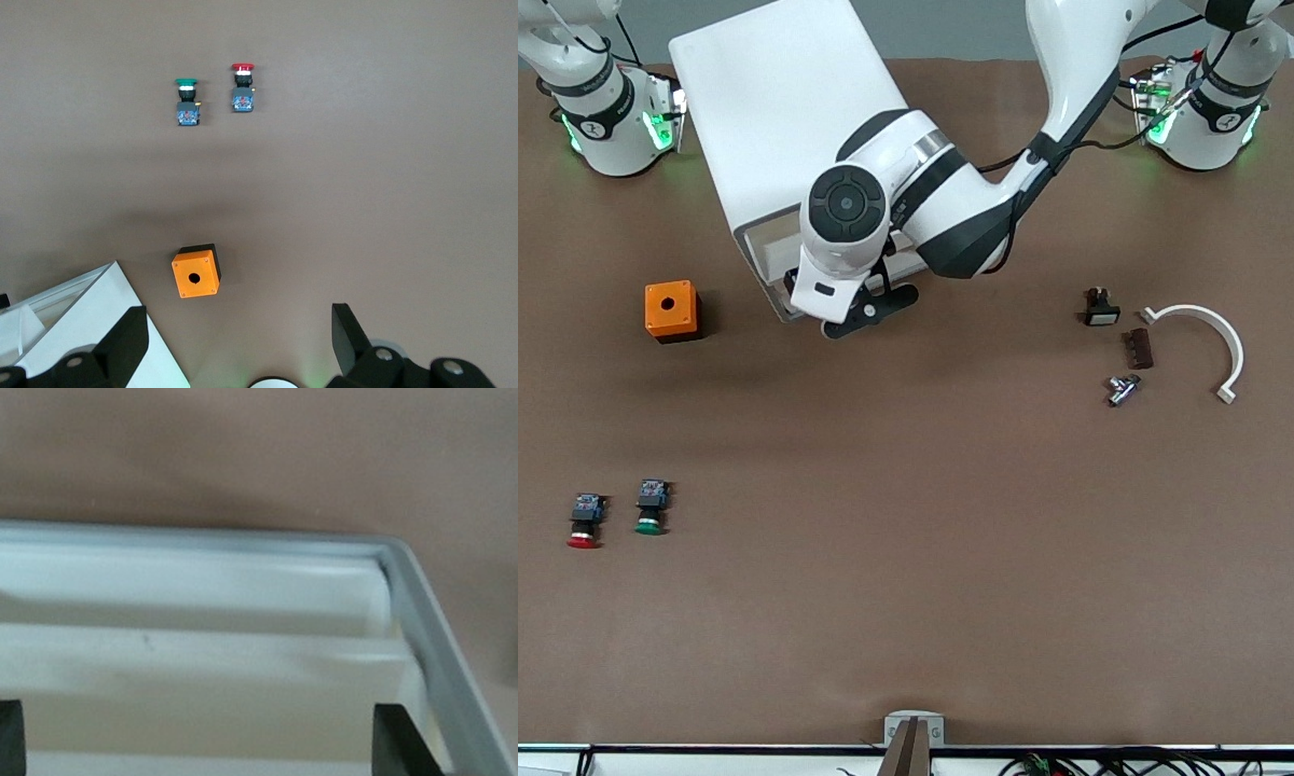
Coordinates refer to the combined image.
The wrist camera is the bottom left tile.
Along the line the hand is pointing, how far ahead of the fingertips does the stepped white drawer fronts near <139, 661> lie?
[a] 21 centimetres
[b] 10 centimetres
[b] 10 centimetres
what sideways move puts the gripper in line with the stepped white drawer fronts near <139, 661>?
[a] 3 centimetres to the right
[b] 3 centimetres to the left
[b] 3 centimetres to the left
